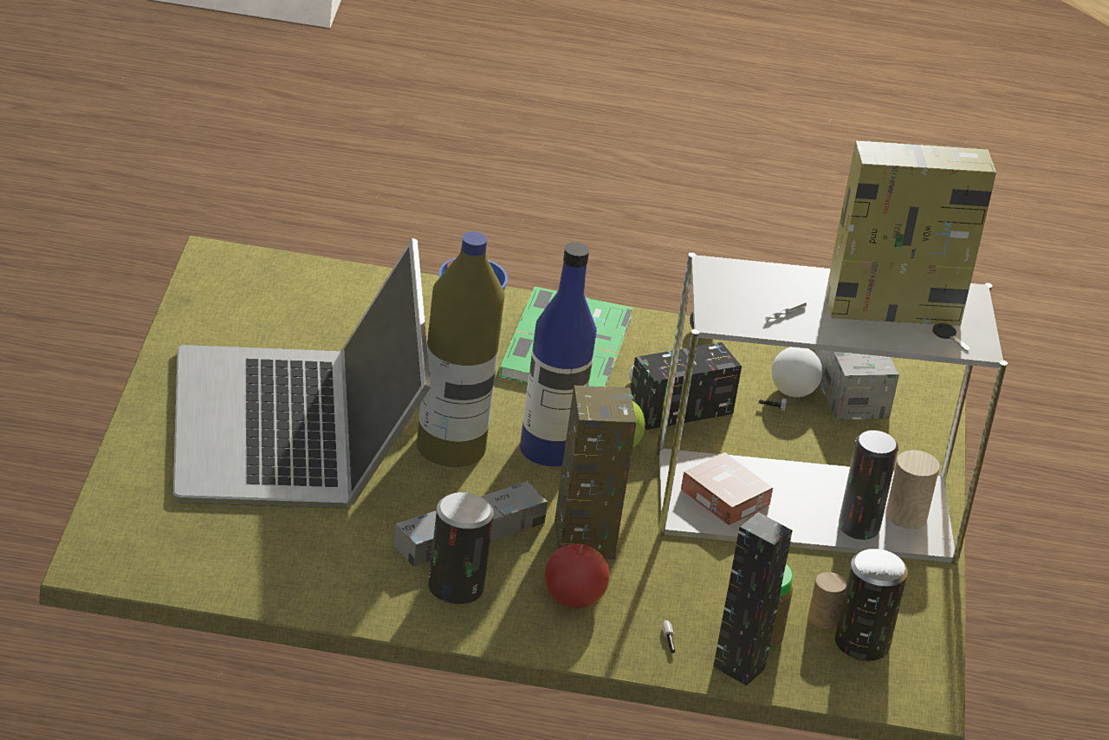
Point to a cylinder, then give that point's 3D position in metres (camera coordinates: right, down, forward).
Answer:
(912, 489), at (0.441, 0.146, 3.594)

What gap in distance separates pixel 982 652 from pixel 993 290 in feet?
3.432

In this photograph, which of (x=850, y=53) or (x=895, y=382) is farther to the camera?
(x=850, y=53)

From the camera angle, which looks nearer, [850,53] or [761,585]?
[761,585]

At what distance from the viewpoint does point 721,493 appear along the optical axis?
3.597 meters

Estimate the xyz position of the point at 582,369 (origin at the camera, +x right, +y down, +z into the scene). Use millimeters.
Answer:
(35, -1, 3591)

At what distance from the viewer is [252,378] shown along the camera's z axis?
146.69 inches

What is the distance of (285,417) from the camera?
3.666 metres

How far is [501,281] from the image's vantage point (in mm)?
3841

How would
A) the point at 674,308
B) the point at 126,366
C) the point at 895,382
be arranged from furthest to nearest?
the point at 674,308, the point at 126,366, the point at 895,382

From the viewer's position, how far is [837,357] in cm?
380.9

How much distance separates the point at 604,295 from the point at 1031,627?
1.060 m

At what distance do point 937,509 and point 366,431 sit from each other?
0.724m

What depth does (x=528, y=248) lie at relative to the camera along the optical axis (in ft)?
17.434

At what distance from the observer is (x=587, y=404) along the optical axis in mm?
3428

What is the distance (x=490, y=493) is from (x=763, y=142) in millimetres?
2306

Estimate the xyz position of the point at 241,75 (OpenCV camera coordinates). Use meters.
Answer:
(-0.612, -0.574, 5.708)

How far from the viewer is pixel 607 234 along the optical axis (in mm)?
5383
